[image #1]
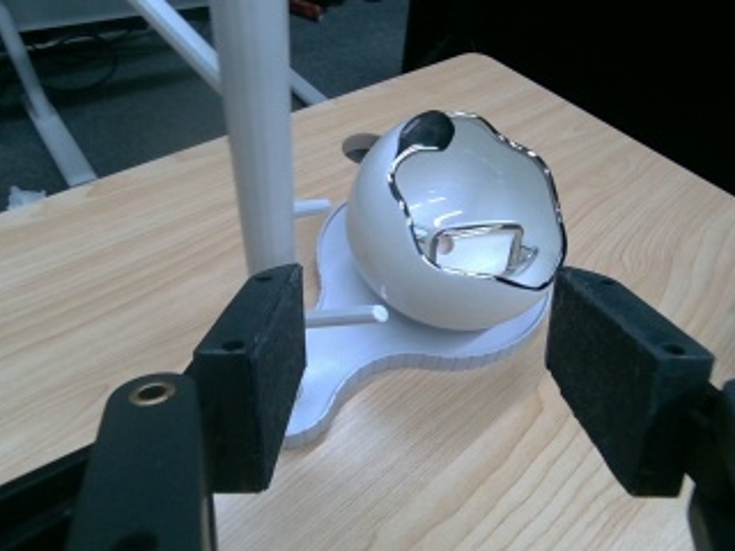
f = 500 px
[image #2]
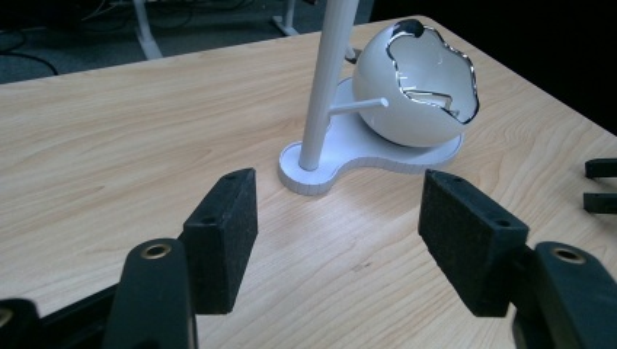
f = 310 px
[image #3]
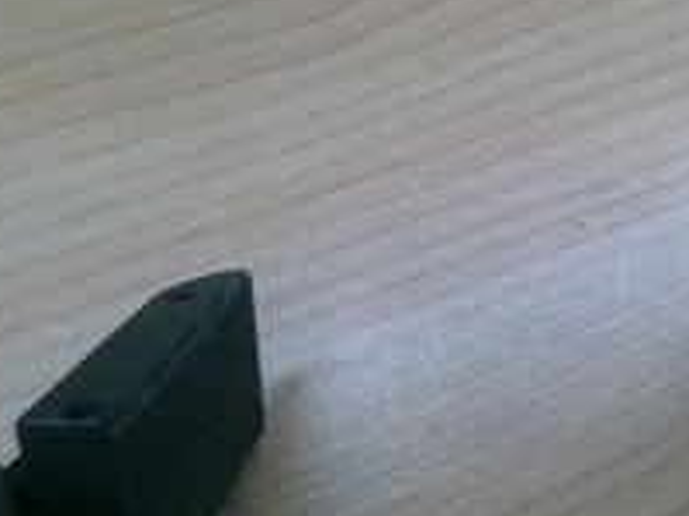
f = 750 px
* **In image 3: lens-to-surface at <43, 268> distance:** 0.124 metres
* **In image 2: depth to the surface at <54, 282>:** 0.219 metres
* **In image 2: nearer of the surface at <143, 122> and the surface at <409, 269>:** the surface at <409, 269>
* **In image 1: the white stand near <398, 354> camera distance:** 0.299 metres
